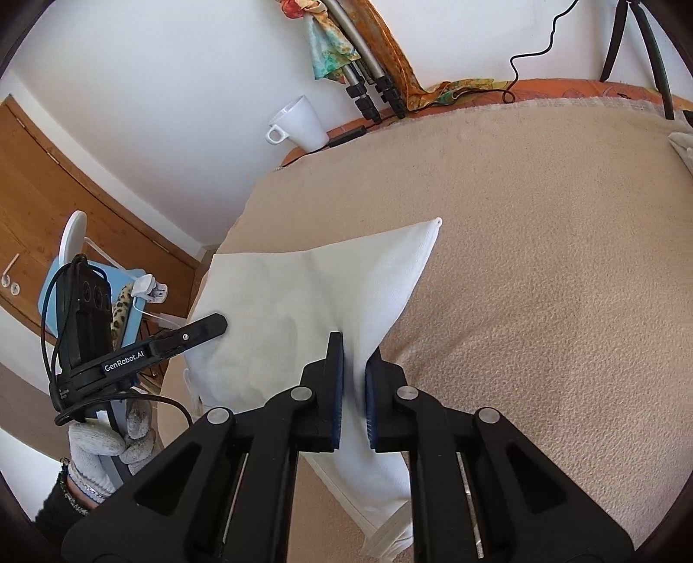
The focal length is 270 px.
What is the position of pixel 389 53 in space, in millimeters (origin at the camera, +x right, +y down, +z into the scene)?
(56, -303, 273)

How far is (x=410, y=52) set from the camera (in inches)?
11.32

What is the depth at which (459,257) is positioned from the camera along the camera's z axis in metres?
0.178

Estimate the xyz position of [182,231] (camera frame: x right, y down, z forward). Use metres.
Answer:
(-1.039, -0.260, 1.428)

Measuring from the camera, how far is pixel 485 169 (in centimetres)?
20.3

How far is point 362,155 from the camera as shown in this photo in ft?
1.082

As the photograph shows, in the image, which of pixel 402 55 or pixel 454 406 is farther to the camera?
pixel 402 55

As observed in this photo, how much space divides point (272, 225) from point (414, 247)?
0.279 metres

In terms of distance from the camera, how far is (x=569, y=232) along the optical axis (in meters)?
0.134

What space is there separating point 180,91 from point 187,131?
0.155 m

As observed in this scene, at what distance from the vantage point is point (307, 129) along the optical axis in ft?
1.376

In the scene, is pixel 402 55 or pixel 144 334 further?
pixel 144 334

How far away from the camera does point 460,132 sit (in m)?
0.247

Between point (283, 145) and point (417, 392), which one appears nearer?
point (417, 392)

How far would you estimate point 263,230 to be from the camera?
0.381 meters

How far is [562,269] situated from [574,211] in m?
0.051

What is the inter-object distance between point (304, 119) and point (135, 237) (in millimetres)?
1381

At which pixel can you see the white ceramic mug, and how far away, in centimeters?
(301, 121), 40.4 centimeters
